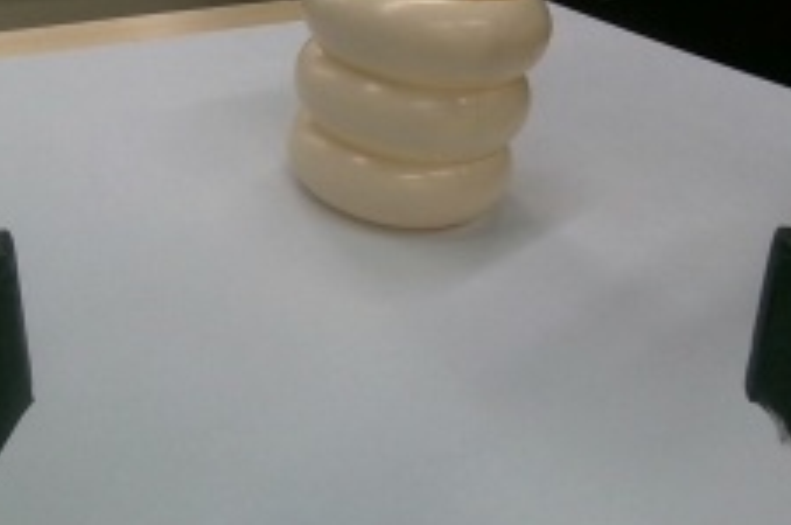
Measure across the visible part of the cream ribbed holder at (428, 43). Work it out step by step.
True size: about 9.5 cm
Opposite edges: (299, 66), (525, 112)
Apparent size = sqrt((525 - 299)^2 + (112 - 66)^2) = 231 px
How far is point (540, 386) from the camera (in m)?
0.251
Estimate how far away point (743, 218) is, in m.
0.371
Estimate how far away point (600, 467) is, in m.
0.224
